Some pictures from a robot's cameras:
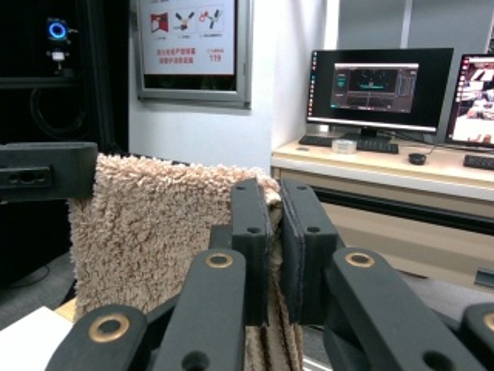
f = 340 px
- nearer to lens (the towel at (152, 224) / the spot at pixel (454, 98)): the towel at (152, 224)
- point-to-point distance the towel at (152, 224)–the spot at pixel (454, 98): 1.59 m
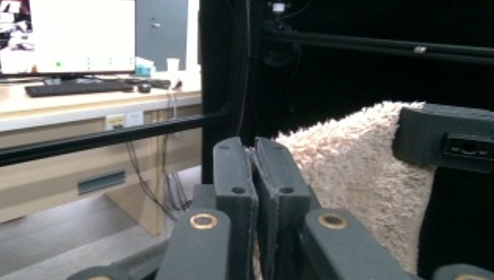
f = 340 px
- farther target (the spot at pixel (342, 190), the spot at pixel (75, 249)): the spot at pixel (75, 249)
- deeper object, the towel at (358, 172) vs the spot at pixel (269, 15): the spot at pixel (269, 15)
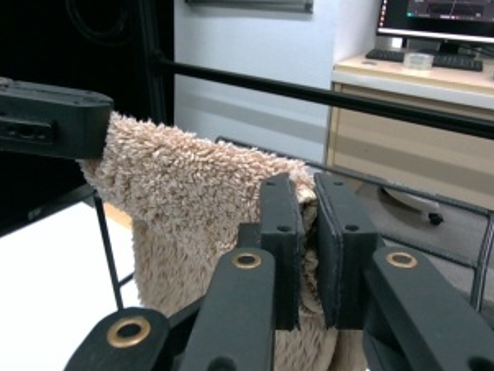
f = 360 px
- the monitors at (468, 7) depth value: 1.31 m
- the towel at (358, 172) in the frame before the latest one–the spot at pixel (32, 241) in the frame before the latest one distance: 1.81 m
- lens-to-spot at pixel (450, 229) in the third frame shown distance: 1.62 m
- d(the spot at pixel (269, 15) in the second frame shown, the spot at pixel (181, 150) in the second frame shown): 0.75 m
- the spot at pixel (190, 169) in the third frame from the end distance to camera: 0.14 m
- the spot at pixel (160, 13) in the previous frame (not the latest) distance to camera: 4.53 m
